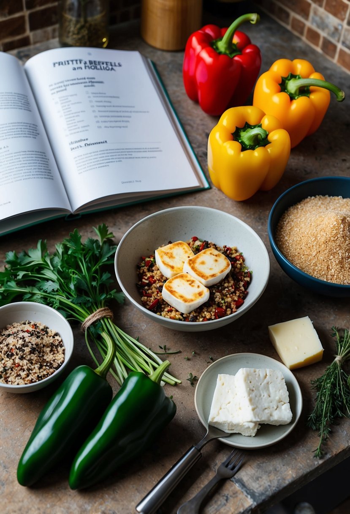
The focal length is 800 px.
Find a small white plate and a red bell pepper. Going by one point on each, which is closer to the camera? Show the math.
Small white plate: at (232, 368), depth ≈ 78.3 cm
Red bell pepper: at (221, 66), depth ≈ 97.9 cm
Depths: 78.3 < 97.9
Closer to the camera: small white plate
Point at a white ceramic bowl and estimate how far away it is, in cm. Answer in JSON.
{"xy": [183, 232], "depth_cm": 88.7}
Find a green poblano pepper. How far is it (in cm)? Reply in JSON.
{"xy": [67, 419], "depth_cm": 71.0}
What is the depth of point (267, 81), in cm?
97.1
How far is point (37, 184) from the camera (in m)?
0.891
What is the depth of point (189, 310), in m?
0.795
